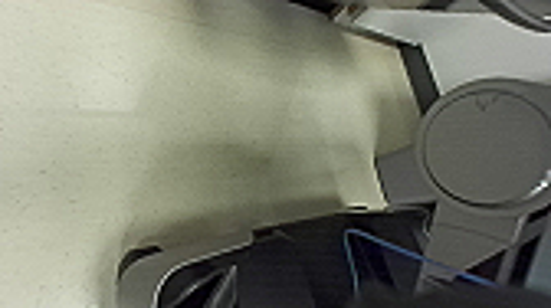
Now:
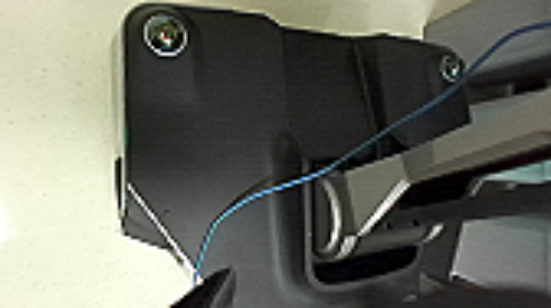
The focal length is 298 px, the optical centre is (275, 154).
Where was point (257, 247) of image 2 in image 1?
out of view
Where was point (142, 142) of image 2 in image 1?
out of view
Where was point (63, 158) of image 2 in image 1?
out of view
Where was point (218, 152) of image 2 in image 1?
out of view
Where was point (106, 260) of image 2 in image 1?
out of view
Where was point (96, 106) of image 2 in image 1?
out of view
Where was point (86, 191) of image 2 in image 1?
out of view
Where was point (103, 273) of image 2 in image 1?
out of view
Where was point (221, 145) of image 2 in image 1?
out of view
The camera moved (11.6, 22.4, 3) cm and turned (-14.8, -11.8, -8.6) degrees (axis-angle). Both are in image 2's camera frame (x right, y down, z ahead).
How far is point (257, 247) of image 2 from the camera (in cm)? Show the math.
Same point in image 1: out of view, so can't triangulate
Depth by eye: about 39.1 cm
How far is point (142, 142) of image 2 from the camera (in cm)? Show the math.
Same point in image 1: out of view, so can't triangulate
Depth by eye: about 37.0 cm
